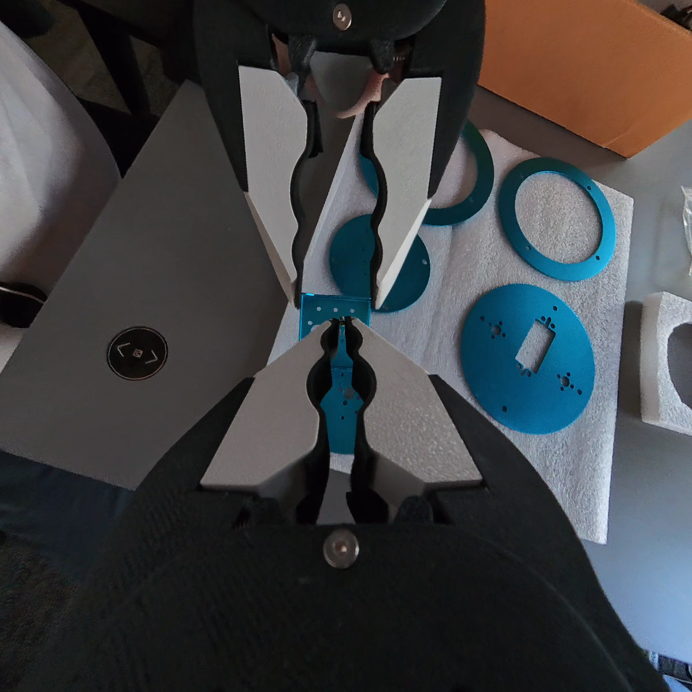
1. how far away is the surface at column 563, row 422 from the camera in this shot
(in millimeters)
227 millimeters.
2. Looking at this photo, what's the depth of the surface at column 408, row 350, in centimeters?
21.6 centimeters.
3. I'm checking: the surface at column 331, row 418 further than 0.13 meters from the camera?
Yes.
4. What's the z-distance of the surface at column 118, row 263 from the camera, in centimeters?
19.4 centimeters.
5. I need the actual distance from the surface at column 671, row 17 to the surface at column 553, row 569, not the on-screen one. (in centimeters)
44.3 centimeters.
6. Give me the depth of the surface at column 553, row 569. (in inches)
2.0 inches.
